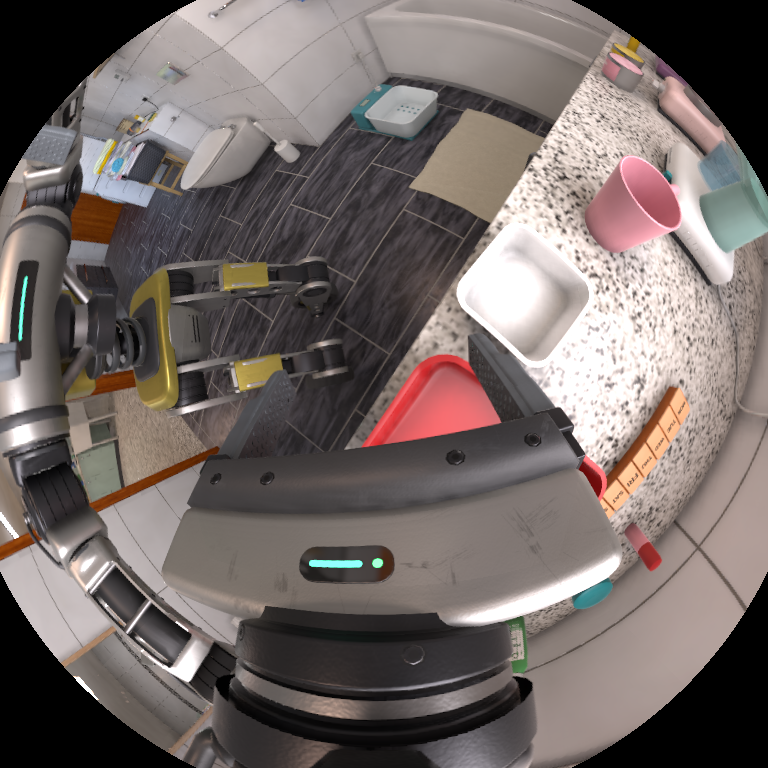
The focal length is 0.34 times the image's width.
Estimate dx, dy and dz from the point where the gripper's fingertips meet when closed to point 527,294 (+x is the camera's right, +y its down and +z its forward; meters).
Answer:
(0.151, -0.081, 0.072)

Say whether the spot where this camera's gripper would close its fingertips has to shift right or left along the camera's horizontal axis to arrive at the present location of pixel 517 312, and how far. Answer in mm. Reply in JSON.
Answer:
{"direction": "right", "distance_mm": 140}

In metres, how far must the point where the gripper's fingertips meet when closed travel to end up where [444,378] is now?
0.128

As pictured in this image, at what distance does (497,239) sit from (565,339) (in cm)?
10.4

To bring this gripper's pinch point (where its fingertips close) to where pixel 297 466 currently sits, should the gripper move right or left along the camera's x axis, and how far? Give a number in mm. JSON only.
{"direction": "left", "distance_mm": 19}

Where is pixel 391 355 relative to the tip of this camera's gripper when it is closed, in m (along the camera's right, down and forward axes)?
(0.037, -0.111, 0.941)

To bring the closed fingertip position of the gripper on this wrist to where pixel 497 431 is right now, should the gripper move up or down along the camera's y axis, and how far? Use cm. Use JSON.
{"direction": "down", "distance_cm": 2.3}

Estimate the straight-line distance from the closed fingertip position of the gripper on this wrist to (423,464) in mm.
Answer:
99

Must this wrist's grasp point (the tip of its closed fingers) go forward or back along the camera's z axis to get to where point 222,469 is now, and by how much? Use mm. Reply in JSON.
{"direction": "back", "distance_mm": 84}

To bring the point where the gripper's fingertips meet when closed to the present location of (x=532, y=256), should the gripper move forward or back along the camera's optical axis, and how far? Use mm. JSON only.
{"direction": "forward", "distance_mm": 52}

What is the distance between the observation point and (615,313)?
0.651 ft

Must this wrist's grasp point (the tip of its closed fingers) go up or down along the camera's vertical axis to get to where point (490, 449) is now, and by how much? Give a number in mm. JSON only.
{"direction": "down", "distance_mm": 27}

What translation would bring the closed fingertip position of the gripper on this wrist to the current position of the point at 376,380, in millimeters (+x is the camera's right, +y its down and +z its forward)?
(-28, -4, 975)

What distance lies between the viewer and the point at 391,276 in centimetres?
104.1

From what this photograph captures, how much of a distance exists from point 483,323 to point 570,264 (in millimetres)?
103

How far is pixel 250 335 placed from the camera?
1.285 meters

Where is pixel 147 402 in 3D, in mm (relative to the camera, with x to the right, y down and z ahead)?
(-496, 39, 379)

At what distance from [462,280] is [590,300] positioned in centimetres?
12.1

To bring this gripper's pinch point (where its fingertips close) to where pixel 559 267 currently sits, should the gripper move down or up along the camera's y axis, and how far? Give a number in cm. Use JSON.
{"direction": "up", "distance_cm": 9.7}

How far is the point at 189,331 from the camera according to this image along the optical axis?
0.413 meters
